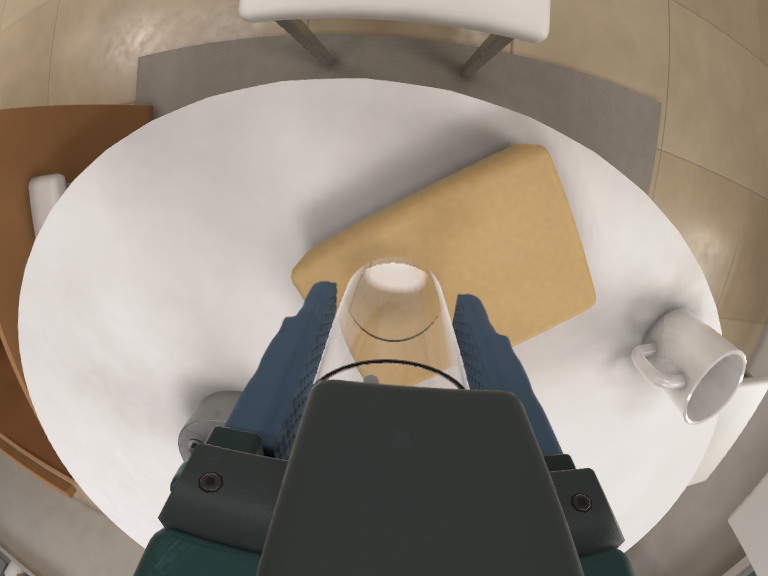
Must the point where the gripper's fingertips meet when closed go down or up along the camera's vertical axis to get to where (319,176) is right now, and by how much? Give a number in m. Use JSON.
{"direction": "up", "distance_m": 0.086}

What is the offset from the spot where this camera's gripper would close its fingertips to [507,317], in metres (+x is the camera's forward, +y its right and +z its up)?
(0.054, 0.075, -0.012)

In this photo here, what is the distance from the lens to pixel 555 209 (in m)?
0.193

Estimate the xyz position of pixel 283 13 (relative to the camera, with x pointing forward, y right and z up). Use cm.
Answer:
(37.3, -13.7, 37.4)

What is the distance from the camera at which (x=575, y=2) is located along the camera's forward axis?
0.682 m

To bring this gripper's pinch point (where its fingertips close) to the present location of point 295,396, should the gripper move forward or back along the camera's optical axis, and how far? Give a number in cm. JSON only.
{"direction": "back", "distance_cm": 7.4}

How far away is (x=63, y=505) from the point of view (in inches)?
75.04

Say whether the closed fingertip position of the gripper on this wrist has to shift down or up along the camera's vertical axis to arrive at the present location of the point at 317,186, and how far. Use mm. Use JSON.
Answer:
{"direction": "up", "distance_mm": 80}

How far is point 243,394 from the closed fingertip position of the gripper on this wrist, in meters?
0.094

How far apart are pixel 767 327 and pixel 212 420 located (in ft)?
7.244

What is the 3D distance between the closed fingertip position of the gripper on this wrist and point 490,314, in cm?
8.3

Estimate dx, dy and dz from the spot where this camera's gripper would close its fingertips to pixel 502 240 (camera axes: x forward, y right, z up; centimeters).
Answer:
(3.5, 6.5, 3.6)

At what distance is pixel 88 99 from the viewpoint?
824 mm

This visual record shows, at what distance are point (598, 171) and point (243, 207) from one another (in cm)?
27.1

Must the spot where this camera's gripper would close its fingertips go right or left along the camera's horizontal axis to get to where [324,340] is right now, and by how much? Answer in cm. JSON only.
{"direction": "left", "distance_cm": 3.0}

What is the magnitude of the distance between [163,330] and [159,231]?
10.1 centimetres

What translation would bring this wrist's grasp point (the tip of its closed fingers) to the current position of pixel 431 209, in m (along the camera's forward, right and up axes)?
(0.030, 0.021, 0.052)

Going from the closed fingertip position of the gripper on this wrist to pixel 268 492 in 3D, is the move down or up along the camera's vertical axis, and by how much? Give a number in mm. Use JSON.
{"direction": "down", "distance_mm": 27}

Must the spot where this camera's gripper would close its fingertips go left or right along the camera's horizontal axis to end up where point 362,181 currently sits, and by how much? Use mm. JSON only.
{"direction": "left", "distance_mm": 21}

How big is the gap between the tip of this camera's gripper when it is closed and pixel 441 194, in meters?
0.073
